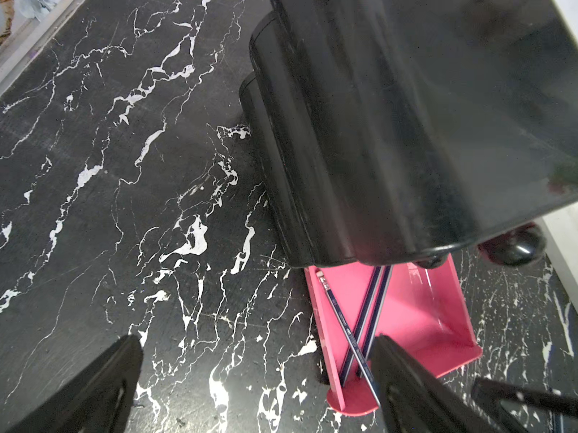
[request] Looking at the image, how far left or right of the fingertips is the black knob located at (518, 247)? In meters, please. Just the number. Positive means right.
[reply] 0.152
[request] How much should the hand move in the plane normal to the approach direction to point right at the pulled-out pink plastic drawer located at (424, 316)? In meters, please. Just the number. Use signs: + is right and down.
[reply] 0.198, 0.145
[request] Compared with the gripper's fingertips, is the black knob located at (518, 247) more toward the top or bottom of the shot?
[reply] top
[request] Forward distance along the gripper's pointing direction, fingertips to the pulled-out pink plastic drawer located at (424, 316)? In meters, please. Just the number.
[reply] 0.142
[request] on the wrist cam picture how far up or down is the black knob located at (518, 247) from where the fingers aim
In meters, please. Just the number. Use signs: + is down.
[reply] -0.008
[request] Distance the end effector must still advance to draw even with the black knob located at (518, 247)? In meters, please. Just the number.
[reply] 0.054
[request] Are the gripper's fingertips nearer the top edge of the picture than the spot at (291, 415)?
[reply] yes
